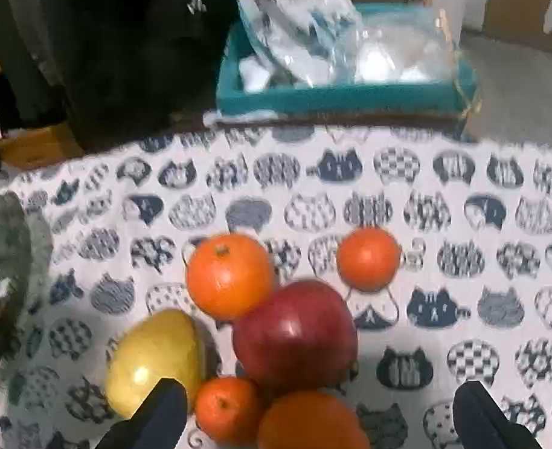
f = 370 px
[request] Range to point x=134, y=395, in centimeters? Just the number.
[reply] 18.5
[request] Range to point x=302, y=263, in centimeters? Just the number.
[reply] 28.9
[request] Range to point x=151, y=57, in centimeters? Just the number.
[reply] 61.7
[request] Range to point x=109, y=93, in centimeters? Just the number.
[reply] 58.4
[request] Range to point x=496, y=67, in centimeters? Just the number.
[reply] 113.4
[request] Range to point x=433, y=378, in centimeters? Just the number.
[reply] 21.9
